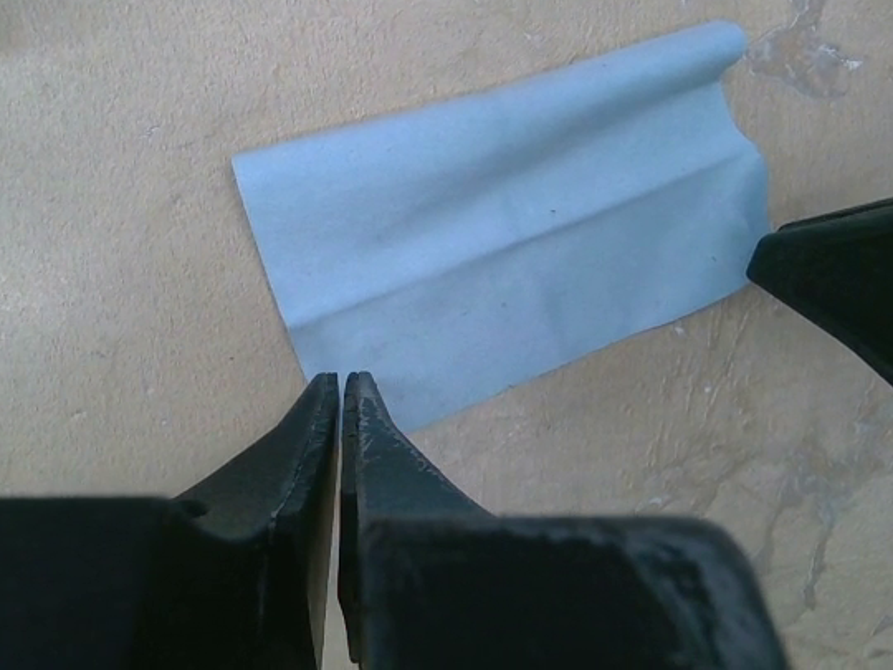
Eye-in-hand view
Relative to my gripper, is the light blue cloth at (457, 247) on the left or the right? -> right
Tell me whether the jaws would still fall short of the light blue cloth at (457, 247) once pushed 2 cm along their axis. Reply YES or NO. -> YES
